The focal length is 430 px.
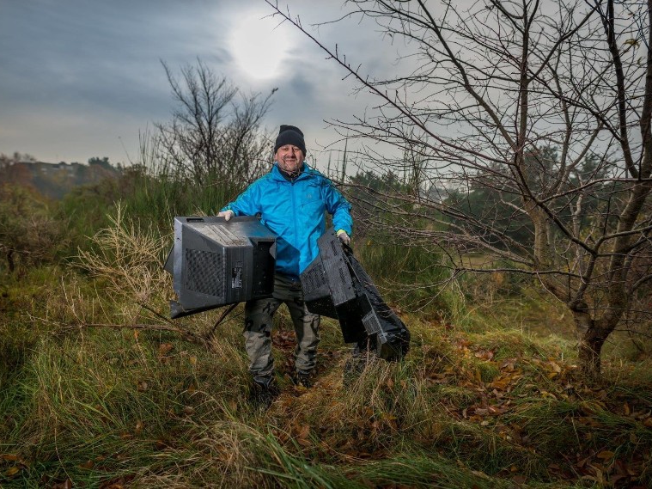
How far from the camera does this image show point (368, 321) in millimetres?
2769

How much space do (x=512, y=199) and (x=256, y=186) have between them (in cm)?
222

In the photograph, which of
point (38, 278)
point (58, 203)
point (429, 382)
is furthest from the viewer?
point (58, 203)

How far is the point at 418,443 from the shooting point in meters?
2.51

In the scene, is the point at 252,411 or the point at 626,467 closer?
the point at 626,467

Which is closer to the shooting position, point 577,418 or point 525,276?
point 577,418

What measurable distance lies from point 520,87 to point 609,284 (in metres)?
1.56

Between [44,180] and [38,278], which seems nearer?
[38,278]

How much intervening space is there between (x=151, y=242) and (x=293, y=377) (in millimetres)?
1960

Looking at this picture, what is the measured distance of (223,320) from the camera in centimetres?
427

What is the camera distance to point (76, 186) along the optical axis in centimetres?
1792

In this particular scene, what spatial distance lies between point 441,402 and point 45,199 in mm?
21019

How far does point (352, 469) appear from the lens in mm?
1980

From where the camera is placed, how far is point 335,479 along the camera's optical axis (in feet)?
6.09

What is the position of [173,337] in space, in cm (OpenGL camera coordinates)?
(-138, -84, -389)

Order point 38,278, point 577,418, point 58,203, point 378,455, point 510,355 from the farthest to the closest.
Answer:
point 58,203 → point 38,278 → point 510,355 → point 577,418 → point 378,455

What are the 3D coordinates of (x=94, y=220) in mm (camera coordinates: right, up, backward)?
(-4225, 439, -7814)

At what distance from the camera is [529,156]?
2868mm

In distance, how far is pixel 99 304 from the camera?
180 inches

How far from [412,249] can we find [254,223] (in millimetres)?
3000

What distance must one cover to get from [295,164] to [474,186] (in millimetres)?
1320

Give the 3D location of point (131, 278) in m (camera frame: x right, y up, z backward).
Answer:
(-1.73, -0.31, -3.81)

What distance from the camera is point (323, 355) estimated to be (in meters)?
4.21
